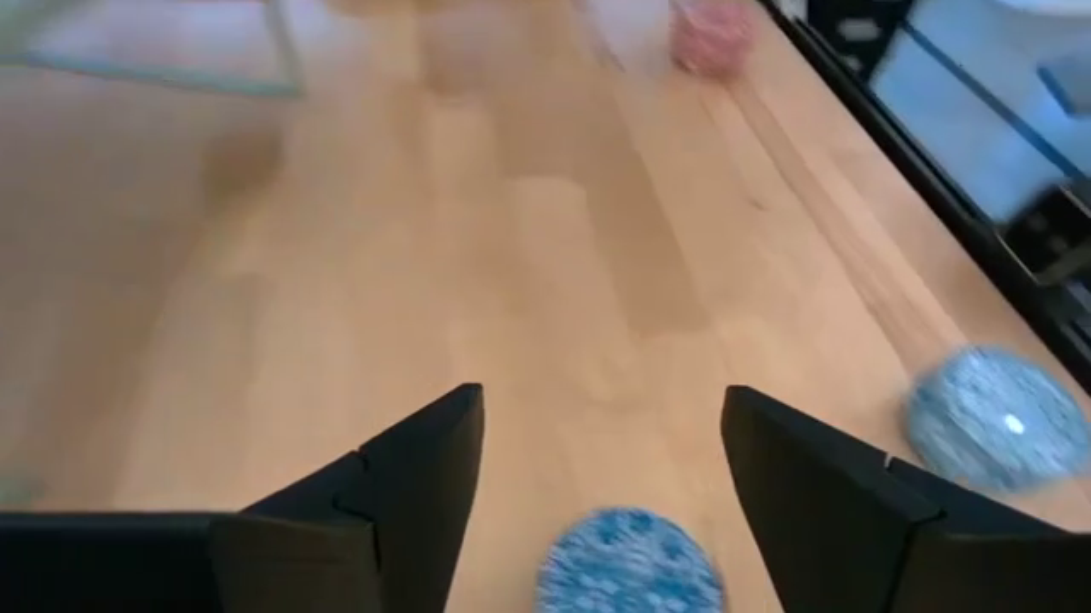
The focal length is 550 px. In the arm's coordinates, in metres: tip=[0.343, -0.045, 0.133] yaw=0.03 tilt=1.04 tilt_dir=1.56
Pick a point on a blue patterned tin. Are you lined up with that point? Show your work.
Blue patterned tin: at (631, 562)
Where the gripper would land if lowered vertically: (560, 560)
Gap right in the image ≈ 0.025 m
Gap up in the image ≈ -0.001 m
Image right, in the arm's axes = (cos(yaw), sin(yaw)) = (cos(0.03), sin(0.03)) = (1.000, 0.030)
Image up, in the arm's axes = (-sin(yaw), cos(yaw)) = (-0.030, 1.000)
Move = gap right · image right + gap up · image up = 0.025 · (1.000, 0.030) + (-0.001) · (-0.030, 1.000) = (0.025, 0.000) m
Goal = tip + move = (0.343, -0.045) + (0.025, 0.000) = (0.368, -0.045) m
Distance to move = √(0.025² + 0.000²) = 0.025 m
Lined up (within 0.02 m)? 0.025 ≥ 0.02, so no
